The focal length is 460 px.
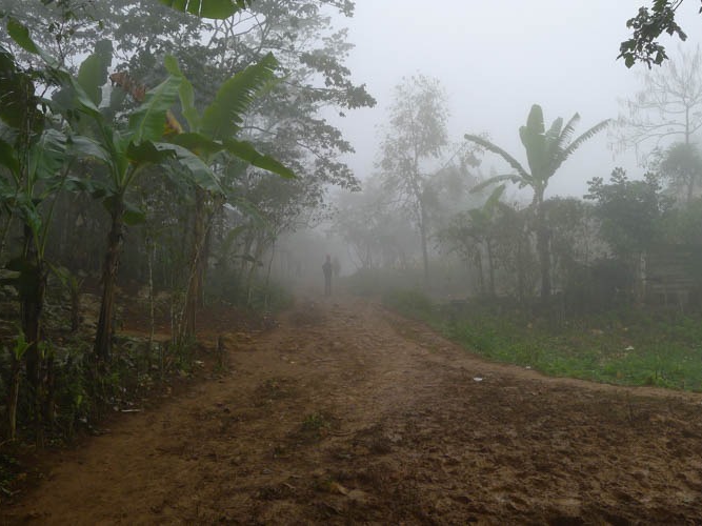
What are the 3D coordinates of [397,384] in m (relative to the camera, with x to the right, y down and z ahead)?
(0.59, 1.52, 5.70)

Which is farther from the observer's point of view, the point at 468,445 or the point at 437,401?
the point at 437,401

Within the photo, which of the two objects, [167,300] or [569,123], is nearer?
[167,300]

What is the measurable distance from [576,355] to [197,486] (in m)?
7.10

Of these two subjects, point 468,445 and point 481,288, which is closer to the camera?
point 468,445

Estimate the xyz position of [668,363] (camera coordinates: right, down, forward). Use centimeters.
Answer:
(498, 158, 672)

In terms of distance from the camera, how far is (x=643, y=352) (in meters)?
8.20

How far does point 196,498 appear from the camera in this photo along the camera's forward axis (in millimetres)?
2974

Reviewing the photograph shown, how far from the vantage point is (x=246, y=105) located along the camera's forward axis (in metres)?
6.42

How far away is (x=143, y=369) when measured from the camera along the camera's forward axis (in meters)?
5.44

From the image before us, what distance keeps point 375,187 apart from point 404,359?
30.1 metres

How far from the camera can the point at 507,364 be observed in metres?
6.92

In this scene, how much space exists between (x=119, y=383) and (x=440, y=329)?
699 cm

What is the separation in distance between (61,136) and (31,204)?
106cm

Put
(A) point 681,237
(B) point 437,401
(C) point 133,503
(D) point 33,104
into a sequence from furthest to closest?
(A) point 681,237, (B) point 437,401, (D) point 33,104, (C) point 133,503

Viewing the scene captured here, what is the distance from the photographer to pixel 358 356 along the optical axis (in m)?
7.49

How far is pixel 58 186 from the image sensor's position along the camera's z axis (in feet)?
14.0

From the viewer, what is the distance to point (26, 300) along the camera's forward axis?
386 centimetres

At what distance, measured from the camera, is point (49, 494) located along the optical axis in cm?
305

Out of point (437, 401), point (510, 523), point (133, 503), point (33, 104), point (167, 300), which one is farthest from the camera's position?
point (167, 300)

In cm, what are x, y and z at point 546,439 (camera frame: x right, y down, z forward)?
(162, 145, 363)

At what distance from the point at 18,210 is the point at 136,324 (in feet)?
15.9

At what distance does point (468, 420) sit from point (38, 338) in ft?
12.0
